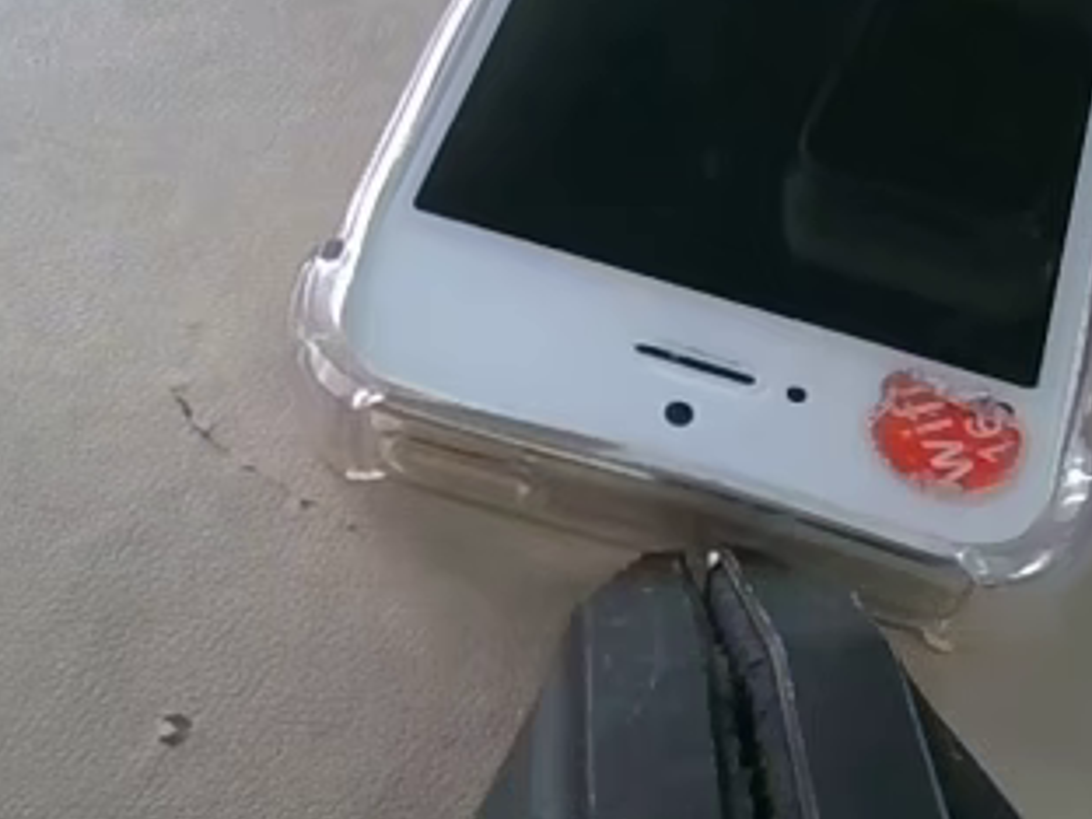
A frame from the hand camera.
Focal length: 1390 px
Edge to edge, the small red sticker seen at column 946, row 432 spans 0.011 m.
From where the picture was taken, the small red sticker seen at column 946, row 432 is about 0.102 m away.
